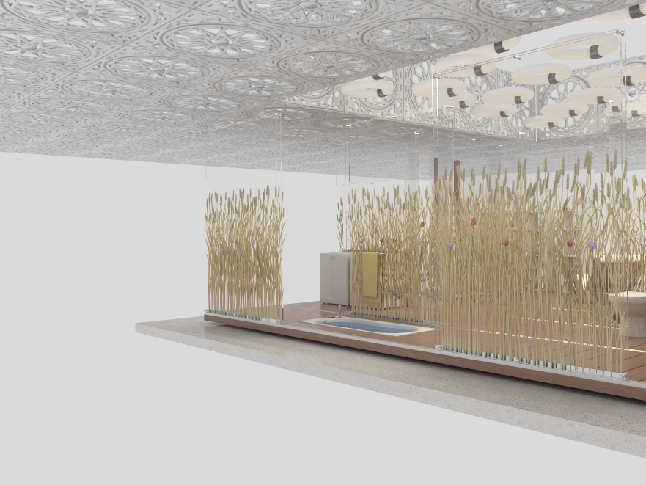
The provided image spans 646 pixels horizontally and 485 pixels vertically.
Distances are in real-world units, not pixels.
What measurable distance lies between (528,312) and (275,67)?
11.2 ft

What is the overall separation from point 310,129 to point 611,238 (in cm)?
641

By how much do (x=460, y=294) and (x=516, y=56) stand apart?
2122mm

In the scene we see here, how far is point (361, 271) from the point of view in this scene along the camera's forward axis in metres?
8.70

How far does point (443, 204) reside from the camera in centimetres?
603

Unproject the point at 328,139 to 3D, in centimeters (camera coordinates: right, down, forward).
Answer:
(9, -184, 1164)

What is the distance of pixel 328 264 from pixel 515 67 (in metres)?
5.40

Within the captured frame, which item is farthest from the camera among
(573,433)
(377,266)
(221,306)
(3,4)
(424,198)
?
(221,306)

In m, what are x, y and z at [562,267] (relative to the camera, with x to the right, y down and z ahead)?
(1.90, 0.20, 5.12)

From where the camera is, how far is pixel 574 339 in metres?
5.06

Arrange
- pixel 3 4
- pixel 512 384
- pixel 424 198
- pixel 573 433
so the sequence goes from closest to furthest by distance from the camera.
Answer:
1. pixel 573 433
2. pixel 3 4
3. pixel 512 384
4. pixel 424 198

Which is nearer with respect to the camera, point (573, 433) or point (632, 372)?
point (573, 433)

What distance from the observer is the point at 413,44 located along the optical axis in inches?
229

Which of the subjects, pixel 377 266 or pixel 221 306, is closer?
pixel 377 266

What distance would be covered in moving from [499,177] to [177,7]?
2947 mm

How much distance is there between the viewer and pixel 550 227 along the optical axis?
5.20 meters

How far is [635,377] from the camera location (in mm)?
4884

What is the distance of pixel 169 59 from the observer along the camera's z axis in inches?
245

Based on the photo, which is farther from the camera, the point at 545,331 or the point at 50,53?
the point at 50,53

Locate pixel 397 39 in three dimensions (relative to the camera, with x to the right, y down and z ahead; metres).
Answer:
(0.65, -1.76, 5.61)

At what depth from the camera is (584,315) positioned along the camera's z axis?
499 centimetres

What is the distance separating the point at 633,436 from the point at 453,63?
4.59 metres

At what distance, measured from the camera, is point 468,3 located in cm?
473
